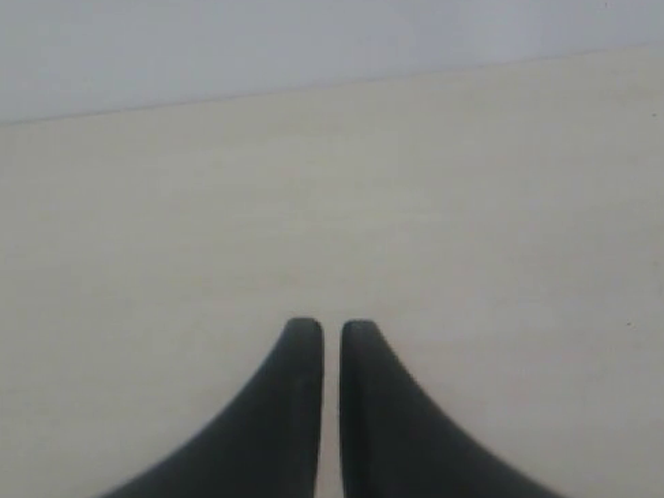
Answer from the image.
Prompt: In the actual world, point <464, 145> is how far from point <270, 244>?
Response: roughly 18.2 centimetres

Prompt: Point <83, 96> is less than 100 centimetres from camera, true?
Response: Yes.

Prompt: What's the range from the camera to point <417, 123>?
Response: Close to 56.9 centimetres.

